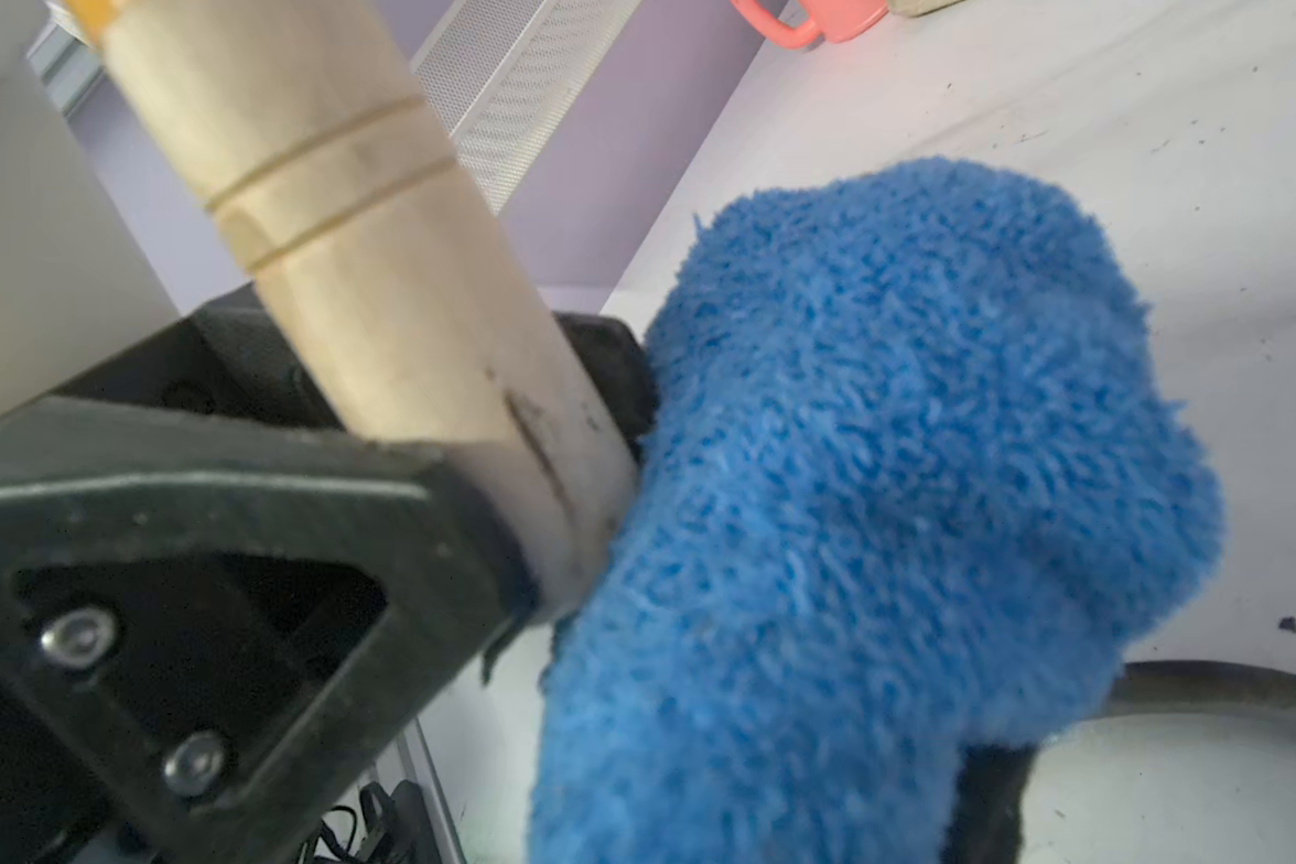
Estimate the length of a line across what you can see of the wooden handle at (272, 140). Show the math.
Actual size: about 2.1 cm
Edge pixels: (195, 192), (401, 55)
Size in pixels = sqrt((401 - 195)^2 + (192 - 55)^2) = 247 px
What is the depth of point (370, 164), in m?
0.064
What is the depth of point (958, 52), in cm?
45.4
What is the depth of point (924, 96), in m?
0.456
